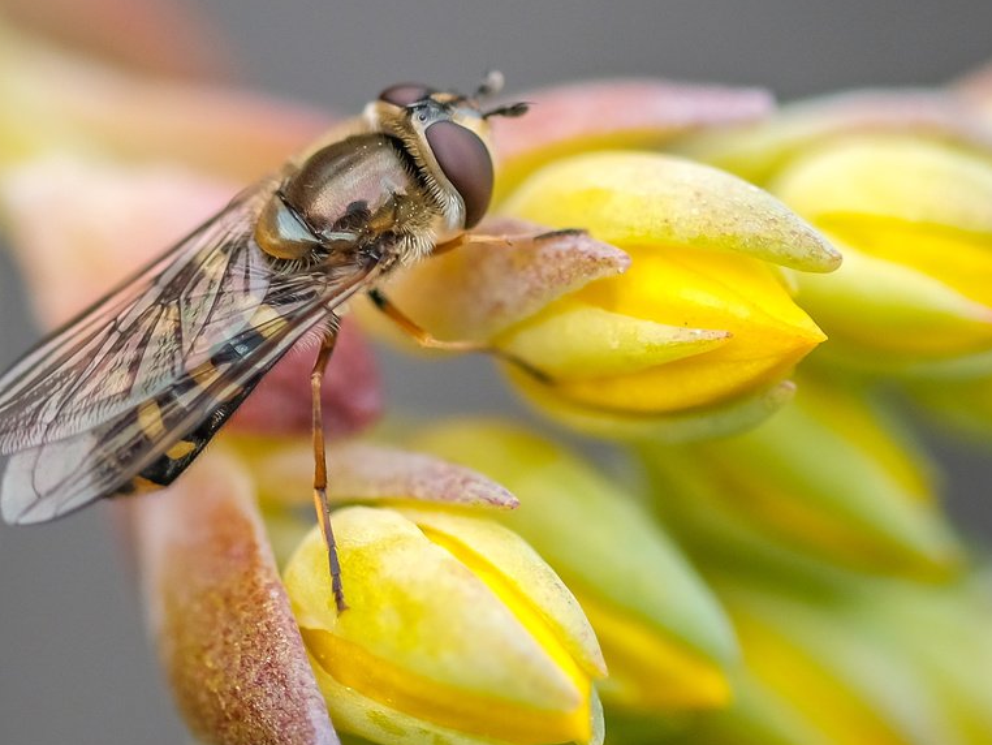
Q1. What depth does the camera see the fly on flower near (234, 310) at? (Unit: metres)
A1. Approximately 0.050 m

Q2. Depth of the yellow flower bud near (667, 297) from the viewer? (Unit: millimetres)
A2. Approximately 46 mm

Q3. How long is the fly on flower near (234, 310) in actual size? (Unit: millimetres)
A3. Approximately 11 mm

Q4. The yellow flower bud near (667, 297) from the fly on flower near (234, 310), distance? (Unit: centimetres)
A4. Approximately 0.9 cm

